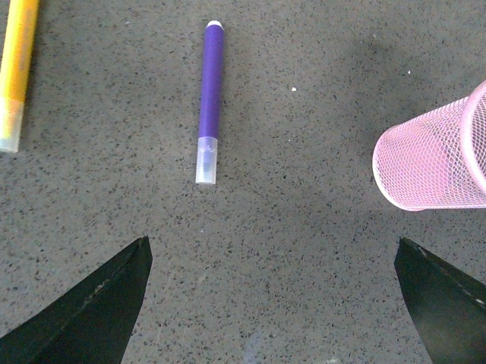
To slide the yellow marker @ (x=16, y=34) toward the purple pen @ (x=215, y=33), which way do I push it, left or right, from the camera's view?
Right.
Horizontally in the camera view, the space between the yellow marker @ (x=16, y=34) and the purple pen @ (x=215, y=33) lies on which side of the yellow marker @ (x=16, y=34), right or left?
Right.
